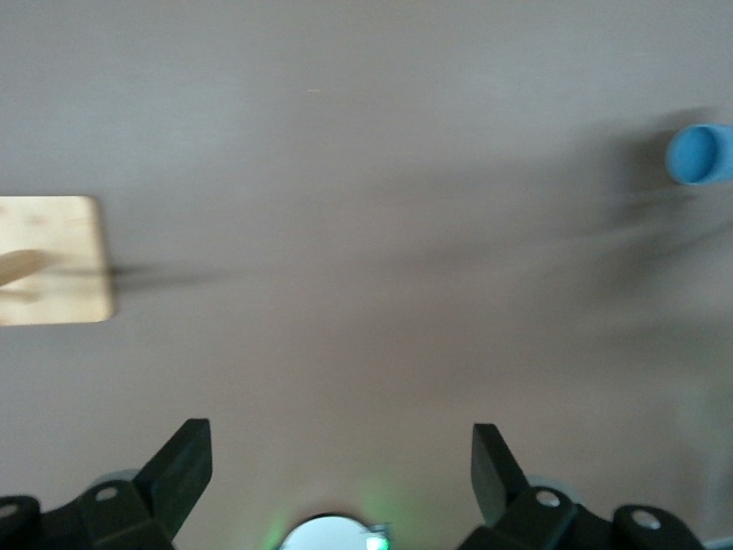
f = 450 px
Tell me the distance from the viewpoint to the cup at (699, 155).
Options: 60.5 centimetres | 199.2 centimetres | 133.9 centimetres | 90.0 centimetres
60.5 centimetres
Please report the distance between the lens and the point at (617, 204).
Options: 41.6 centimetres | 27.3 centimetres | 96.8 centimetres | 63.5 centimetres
63.5 centimetres
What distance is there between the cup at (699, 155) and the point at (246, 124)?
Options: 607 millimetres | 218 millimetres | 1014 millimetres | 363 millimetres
607 millimetres
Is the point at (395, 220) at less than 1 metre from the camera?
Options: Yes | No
Yes
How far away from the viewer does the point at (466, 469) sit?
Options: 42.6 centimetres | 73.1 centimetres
73.1 centimetres
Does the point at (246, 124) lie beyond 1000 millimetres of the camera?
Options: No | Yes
No
